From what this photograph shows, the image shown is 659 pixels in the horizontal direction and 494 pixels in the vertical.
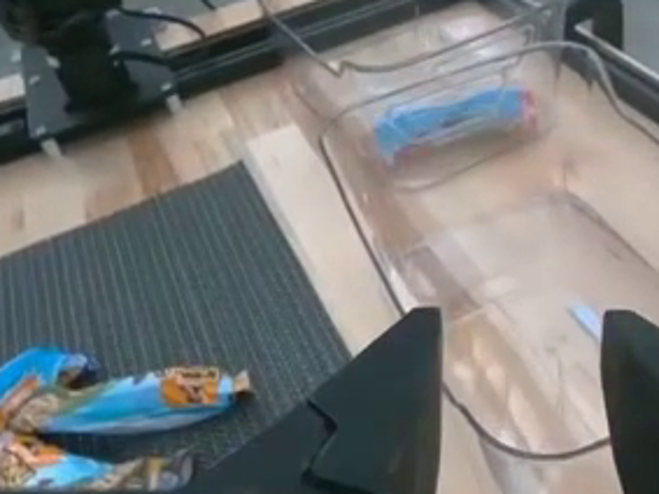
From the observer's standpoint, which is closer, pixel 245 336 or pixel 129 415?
pixel 129 415

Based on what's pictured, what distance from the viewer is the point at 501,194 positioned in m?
0.511

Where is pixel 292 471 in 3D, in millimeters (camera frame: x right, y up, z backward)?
(-3, -18, -63)

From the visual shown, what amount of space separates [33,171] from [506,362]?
1.467 feet

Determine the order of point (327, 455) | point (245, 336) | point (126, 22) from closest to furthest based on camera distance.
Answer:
point (327, 455)
point (245, 336)
point (126, 22)

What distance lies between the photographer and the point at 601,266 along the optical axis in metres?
0.440

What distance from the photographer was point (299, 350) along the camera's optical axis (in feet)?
1.472

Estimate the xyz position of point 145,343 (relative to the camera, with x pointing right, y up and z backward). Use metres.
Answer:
(-0.108, -0.058, -0.485)

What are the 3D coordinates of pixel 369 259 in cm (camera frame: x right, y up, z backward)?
(2.7, -0.8, -49.3)

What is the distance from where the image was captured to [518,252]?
1.531 ft

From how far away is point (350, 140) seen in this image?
60.0cm

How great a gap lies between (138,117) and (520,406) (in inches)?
17.96

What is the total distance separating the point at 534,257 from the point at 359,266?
0.111m

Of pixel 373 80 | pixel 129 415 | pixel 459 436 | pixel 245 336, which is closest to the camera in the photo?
pixel 459 436

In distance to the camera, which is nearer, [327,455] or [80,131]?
[327,455]

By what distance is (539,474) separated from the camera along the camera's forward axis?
0.353m

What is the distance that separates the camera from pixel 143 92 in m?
0.683

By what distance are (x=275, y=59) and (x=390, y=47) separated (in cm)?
10.8

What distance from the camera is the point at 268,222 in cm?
54.6

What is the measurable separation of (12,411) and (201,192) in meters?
0.222

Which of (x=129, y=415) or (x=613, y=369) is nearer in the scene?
(x=613, y=369)

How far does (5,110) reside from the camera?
0.728 m

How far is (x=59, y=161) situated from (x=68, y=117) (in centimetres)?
3.9
